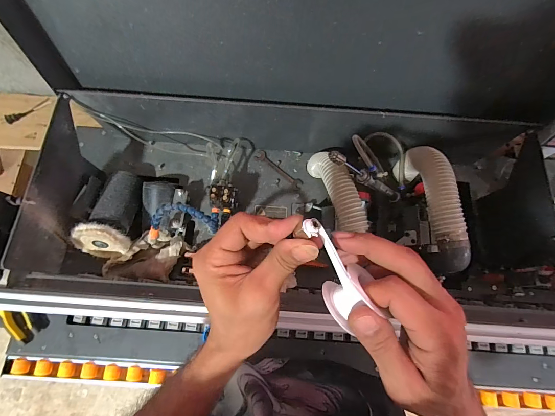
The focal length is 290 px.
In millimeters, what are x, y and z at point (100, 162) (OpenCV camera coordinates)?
(-431, -112, 709)

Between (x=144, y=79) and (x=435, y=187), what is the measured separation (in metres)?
0.591

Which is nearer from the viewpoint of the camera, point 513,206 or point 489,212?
point 513,206

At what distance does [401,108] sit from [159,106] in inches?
20.48

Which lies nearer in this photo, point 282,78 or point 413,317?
point 413,317

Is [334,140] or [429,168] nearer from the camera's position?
[429,168]

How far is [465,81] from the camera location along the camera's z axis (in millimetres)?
566

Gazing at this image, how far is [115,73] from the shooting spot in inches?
21.65

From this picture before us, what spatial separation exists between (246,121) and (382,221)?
401mm

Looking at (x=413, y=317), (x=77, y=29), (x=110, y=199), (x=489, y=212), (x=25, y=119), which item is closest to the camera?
(x=413, y=317)

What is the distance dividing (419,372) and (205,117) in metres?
0.608

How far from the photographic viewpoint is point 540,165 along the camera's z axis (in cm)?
54.9

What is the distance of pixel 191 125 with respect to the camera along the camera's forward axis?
2.156ft

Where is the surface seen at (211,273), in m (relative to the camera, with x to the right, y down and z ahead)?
(-0.051, 0.051, 0.227)

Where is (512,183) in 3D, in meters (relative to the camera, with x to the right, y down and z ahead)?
(0.498, -0.052, 0.614)

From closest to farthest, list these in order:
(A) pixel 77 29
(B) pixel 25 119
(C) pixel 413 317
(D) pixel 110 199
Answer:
(C) pixel 413 317 → (A) pixel 77 29 → (D) pixel 110 199 → (B) pixel 25 119

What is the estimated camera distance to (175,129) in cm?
65.2

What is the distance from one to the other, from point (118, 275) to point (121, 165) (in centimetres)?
26.4

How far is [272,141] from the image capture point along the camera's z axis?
28.61 inches

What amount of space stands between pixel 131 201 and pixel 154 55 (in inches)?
11.67

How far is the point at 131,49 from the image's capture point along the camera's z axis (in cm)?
50.6

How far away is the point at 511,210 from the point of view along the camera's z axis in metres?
0.608

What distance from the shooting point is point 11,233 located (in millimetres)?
466
